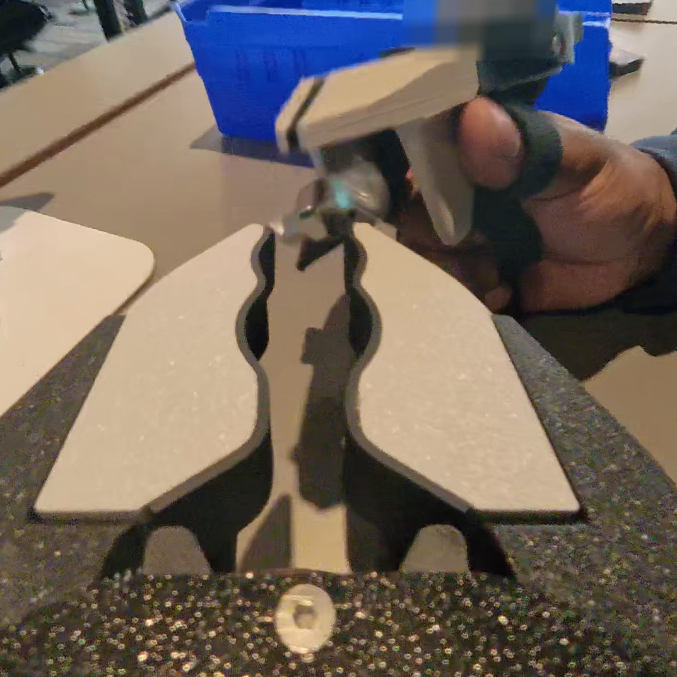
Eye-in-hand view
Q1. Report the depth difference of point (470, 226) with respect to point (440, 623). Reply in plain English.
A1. I'd say 11.1cm.

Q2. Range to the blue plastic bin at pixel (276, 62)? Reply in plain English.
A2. Its depth is about 33.0cm.

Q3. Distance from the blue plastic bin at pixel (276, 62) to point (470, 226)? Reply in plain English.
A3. My estimate is 24.4cm.

